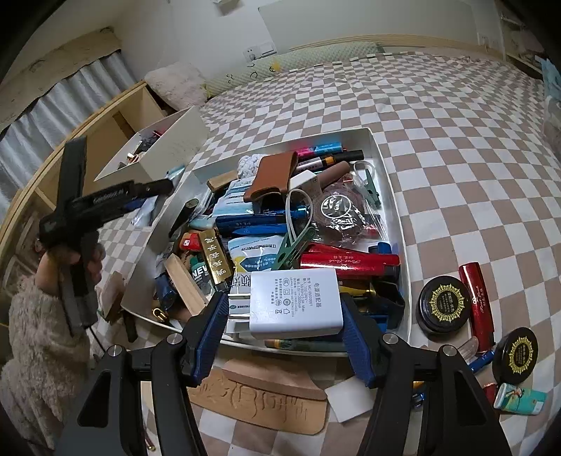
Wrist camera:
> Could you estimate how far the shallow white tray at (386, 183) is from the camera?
19.3 cm
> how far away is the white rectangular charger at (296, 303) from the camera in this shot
10.2 cm
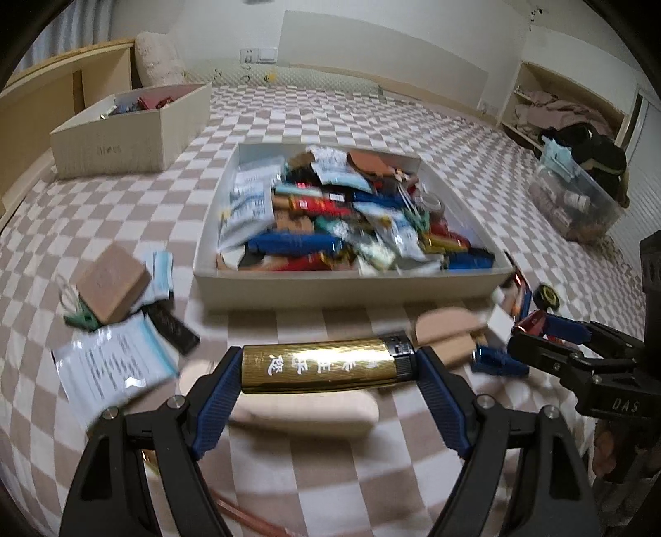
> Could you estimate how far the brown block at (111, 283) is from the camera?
16.0 cm
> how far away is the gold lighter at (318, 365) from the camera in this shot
10.4 cm
